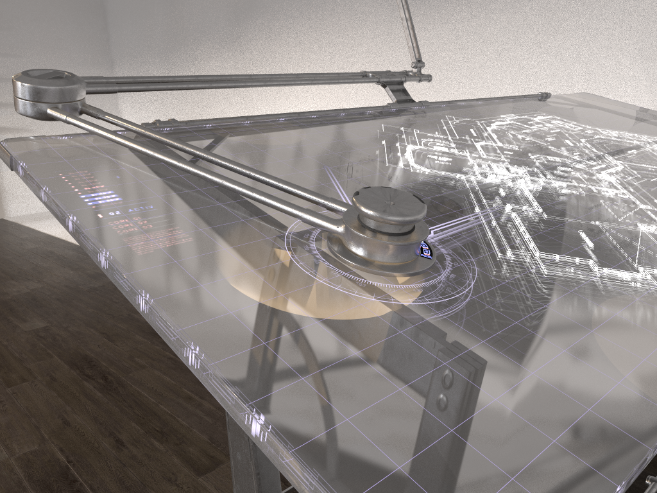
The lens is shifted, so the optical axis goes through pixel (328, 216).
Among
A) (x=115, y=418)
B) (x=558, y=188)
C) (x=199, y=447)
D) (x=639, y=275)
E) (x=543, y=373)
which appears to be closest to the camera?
(x=543, y=373)

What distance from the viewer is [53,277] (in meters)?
3.69

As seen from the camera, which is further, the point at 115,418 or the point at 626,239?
the point at 115,418

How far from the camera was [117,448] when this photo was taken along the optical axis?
166 cm

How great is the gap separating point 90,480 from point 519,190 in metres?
1.33

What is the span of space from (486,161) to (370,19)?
9.99ft

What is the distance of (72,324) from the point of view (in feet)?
9.05

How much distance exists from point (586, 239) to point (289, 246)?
46 cm

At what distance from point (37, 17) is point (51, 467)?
6.48 m

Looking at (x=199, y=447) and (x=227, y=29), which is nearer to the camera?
(x=199, y=447)

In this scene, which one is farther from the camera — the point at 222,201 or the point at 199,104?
the point at 199,104

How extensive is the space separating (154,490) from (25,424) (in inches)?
25.7

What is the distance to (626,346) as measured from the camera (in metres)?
0.60

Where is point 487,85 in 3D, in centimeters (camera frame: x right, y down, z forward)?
(94, -78, 336)

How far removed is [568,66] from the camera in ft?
9.79

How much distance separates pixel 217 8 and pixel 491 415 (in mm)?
5381

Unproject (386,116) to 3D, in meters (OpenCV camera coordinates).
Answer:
(0.14, -0.25, 1.39)

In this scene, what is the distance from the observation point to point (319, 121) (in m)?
1.27

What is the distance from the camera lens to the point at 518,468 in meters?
0.43

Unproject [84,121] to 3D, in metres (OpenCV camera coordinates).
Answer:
(-0.41, -0.16, 0.95)

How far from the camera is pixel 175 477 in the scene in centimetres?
150

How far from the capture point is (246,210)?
0.78 metres

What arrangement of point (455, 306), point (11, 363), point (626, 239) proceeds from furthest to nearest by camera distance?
point (11, 363) → point (626, 239) → point (455, 306)
